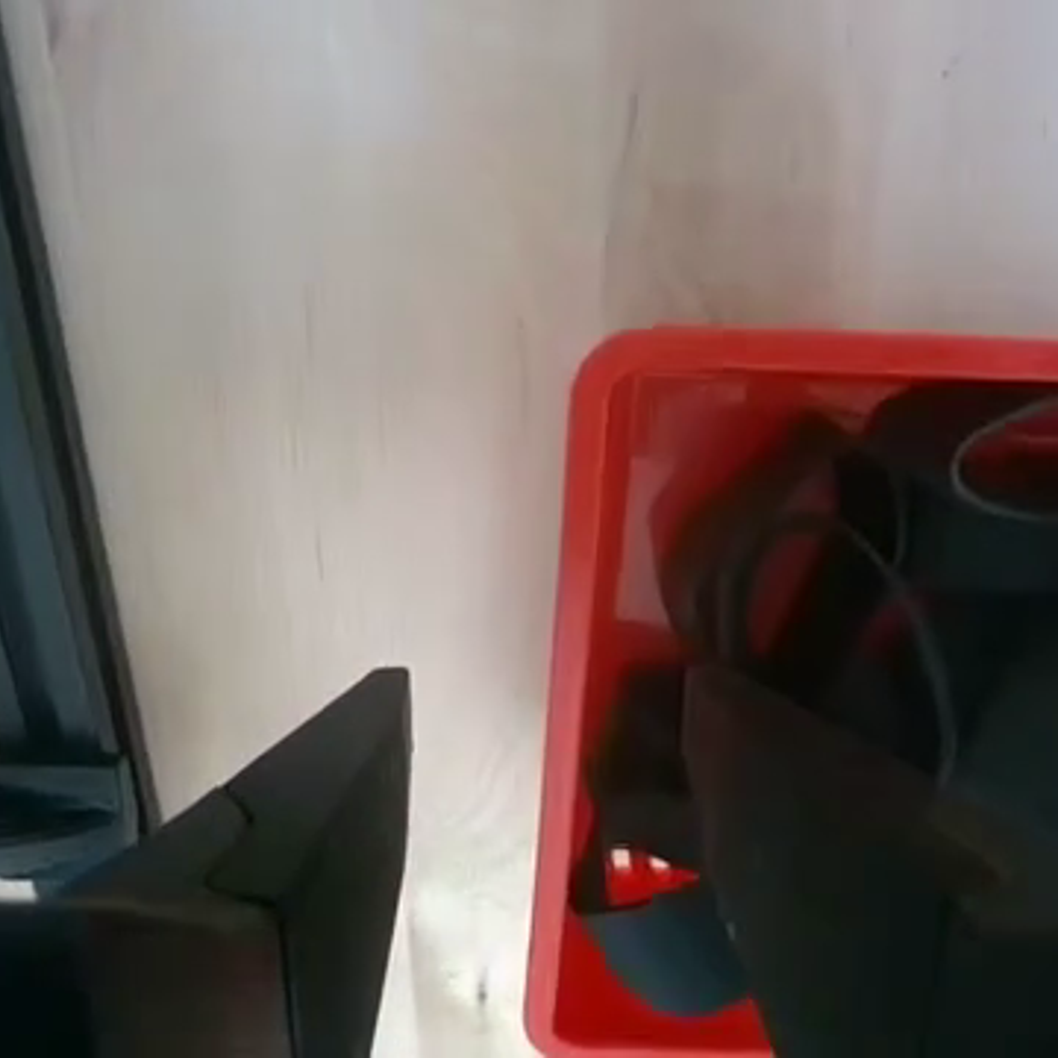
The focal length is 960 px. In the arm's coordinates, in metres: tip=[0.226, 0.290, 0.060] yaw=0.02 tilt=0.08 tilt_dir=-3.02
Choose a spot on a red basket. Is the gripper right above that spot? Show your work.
Red basket: pixel (689, 395)
Where the gripper would land: (559, 649)
Offset right in the image ≈ 0.021 m
Offset up in the image ≈ 0.022 m
Image right, in the arm's axes = (cos(yaw), sin(yaw)) = (cos(0.02), sin(0.02)) = (1.000, 0.020)
Image up, in the arm's axes = (-sin(yaw), cos(yaw)) = (-0.020, 1.000)
Move = offset right × image right + offset up × image up = 0.021 × (1.000, 0.020) + 0.022 × (-0.020, 1.000) = (0.021, 0.022) m
Goal = tip + move = (0.226, 0.290) + (0.021, 0.022) = (0.247, 0.312) m
Distance to move = √(0.021² + 0.022²) = 0.030 m
Lined up (within 0.02 m)? 0.030 ≥ 0.02, so no
